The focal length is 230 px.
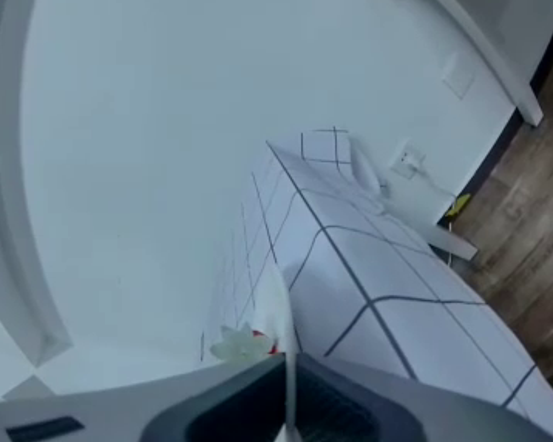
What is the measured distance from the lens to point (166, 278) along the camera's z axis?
0.644m

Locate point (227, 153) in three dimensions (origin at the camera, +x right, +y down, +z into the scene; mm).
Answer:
(-103, -142, 483)

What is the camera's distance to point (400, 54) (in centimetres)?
40.6

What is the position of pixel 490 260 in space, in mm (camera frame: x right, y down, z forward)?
(674, 115, 564)

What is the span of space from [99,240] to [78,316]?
1.414 feet

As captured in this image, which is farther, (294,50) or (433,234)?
(433,234)

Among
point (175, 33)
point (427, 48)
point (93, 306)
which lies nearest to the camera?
point (175, 33)

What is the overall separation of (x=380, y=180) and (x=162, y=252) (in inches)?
23.97

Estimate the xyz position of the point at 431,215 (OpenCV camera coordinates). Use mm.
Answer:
(509, -24, 677)

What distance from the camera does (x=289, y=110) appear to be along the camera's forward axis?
0.453 m

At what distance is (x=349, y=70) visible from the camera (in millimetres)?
420

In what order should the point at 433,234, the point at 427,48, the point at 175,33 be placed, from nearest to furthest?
the point at 175,33 < the point at 427,48 < the point at 433,234

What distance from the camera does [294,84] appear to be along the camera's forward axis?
0.425m

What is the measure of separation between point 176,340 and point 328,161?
87.3 centimetres

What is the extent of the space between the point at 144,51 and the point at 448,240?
87.4 cm

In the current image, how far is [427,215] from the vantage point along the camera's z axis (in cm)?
67.3

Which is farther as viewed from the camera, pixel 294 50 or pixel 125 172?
pixel 125 172

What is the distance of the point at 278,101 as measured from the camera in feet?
1.443

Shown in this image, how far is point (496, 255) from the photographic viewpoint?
0.548 meters

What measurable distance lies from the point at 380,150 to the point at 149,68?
526mm

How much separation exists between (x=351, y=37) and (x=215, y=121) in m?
0.316

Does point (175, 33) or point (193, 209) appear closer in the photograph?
point (175, 33)

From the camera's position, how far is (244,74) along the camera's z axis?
0.404 metres
